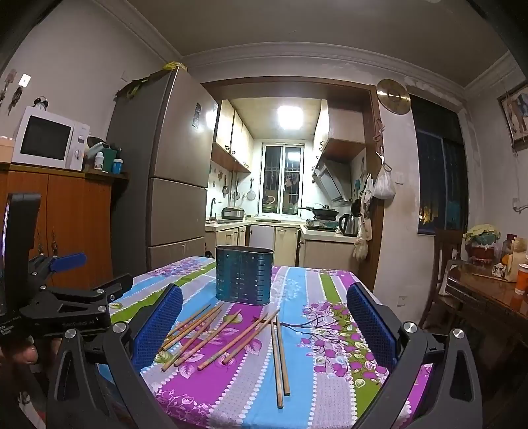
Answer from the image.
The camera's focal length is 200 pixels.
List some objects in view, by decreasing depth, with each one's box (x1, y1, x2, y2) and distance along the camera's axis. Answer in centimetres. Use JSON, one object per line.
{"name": "brown wooden cabinet", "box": [274, 227, 299, 266], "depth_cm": 316.9}
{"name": "black frying pan", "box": [299, 205, 339, 220], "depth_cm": 228.0}
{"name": "range hood", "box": [313, 159, 352, 204], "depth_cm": 222.1}
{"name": "electric kettle", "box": [338, 214, 360, 237], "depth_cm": 178.9}
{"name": "white plastic bag", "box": [352, 237, 368, 261], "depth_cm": 144.9}
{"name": "white plastic bag", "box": [373, 163, 396, 200], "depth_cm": 127.5}
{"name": "gray refrigerator", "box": [107, 68, 217, 276], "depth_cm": 88.4}
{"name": "wooden chopstick", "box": [270, 324, 283, 409], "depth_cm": 21.1}
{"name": "wooden chopstick", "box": [275, 315, 291, 396], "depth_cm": 20.3}

